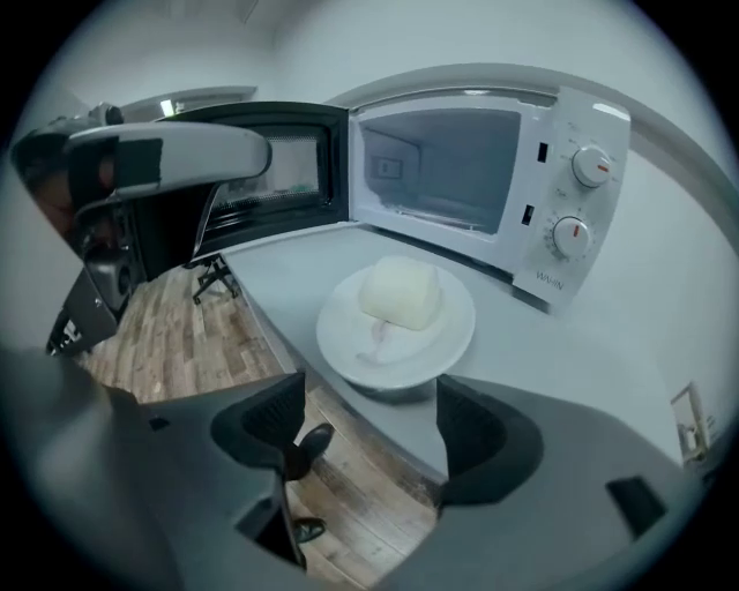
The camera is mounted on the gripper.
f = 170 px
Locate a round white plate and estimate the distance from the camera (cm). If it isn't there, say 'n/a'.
(345, 345), 11.6 centimetres

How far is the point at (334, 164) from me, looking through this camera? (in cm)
It's roughly 28.9 centimetres from the lens.

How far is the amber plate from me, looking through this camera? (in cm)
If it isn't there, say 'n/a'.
n/a

